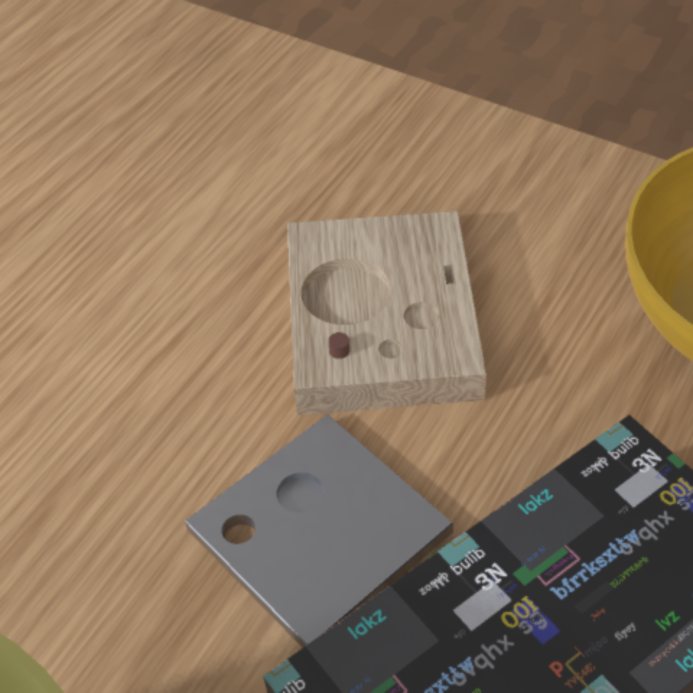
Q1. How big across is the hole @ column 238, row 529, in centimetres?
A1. 1.5 centimeters

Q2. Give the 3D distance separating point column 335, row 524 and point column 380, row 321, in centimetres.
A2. 10.7 centimeters

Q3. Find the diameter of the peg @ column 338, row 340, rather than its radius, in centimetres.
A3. 1.0 centimeters

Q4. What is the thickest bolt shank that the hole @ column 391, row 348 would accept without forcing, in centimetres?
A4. 1.2 centimeters

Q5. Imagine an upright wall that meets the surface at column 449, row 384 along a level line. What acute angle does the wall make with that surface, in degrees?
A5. 1°

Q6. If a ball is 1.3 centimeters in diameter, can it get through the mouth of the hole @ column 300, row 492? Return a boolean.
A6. true

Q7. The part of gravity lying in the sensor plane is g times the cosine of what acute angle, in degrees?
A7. 50°

